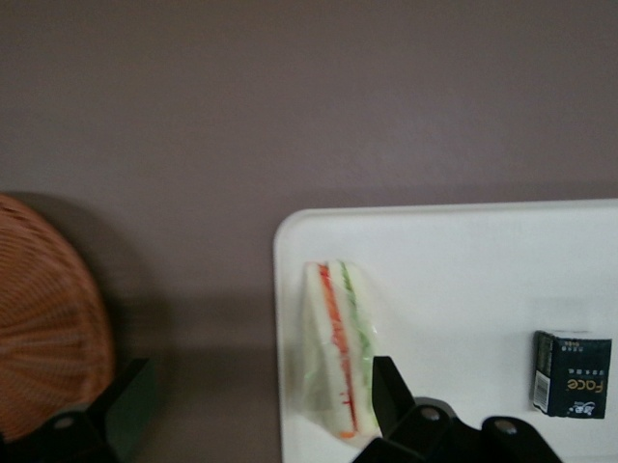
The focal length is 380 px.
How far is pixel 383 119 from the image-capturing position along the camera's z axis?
350 mm

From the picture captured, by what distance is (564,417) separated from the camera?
0.326m

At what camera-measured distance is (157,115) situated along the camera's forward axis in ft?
1.145

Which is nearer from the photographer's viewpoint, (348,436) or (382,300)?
(348,436)

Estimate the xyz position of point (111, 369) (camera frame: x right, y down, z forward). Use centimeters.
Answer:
(-16.3, 10.9, 30.3)

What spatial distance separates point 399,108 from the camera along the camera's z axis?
0.350 metres

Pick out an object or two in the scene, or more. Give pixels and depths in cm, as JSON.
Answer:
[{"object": "sandwich", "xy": [339, 352], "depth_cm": 32.1}, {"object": "tray", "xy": [464, 260], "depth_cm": 35.1}, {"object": "basket", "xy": [43, 339], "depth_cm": 33.9}]

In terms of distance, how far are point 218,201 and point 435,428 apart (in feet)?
0.962

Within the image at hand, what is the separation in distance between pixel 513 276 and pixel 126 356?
1.227 ft

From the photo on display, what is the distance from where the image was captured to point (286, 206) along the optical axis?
352 millimetres

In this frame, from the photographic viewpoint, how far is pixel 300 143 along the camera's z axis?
13.80 inches

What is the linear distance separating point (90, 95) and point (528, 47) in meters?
0.413

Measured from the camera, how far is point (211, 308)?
0.354 metres

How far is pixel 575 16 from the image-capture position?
349 millimetres

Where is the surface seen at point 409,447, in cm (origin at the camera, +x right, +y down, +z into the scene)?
(2.4, 5.1, 9.0)

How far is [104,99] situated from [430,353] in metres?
0.388

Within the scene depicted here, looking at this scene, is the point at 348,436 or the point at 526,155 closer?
the point at 348,436
